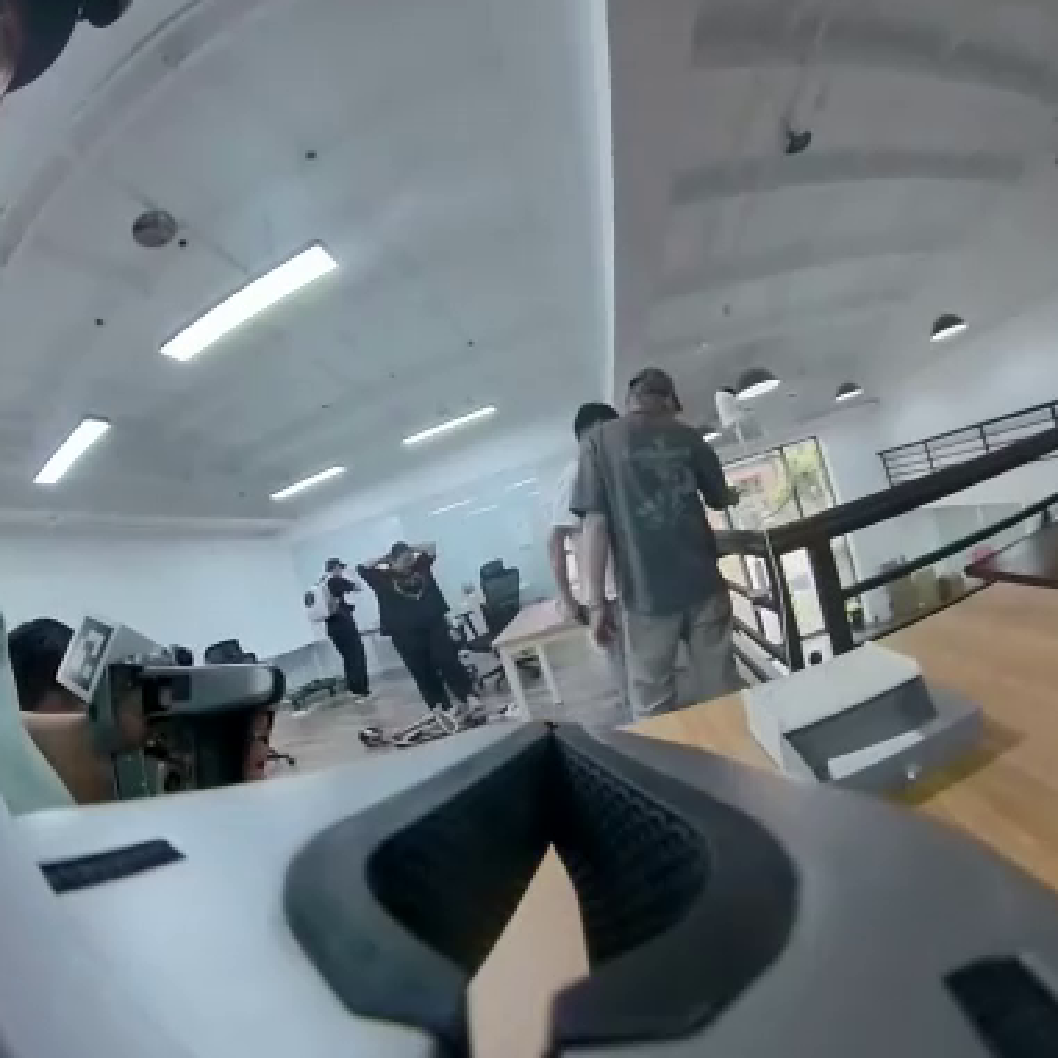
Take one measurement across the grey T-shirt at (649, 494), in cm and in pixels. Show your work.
Real size: about 67.7 cm
Edge pixels: (649, 415), (649, 615)
Size in the image = 615 - 415 = 200 px
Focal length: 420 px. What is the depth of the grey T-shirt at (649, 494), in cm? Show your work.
Depth = focal length * real size / size in the image = 420 * 67.7 / 200 = 142.2 cm
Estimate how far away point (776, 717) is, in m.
0.523
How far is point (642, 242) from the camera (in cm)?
140.8
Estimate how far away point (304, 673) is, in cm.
533.7
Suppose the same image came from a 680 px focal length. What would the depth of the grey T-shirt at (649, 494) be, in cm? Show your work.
Depth = focal length * real size / size in the image = 680 * 67.7 / 200 = 230.2 cm
